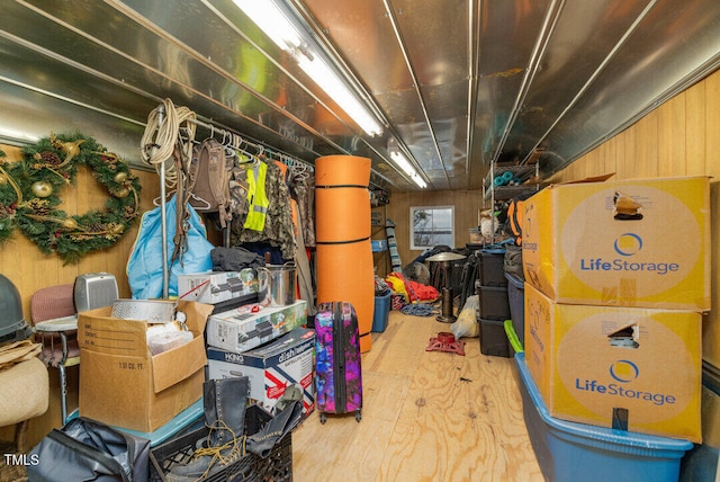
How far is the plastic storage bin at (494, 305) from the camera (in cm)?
267.4
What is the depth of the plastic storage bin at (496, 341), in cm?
270.1
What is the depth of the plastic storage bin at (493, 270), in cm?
268.0
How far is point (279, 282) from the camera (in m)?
2.115
